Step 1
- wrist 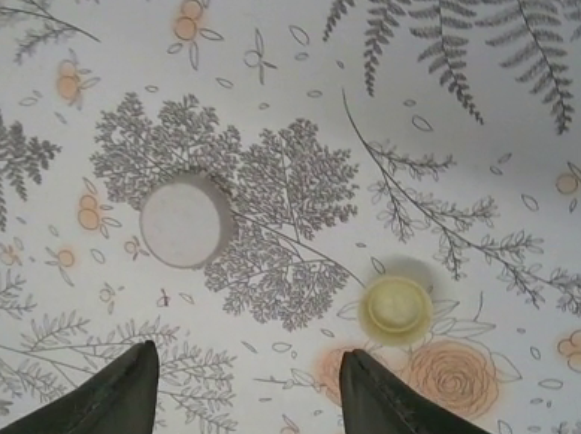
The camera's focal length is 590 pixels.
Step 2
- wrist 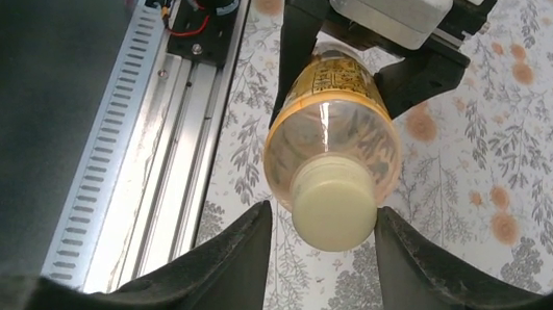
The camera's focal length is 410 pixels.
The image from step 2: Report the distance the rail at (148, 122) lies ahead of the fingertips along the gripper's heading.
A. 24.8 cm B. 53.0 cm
A.
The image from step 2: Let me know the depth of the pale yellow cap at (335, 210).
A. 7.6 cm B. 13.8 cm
B.
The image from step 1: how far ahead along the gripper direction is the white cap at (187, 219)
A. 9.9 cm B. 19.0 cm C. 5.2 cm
A.
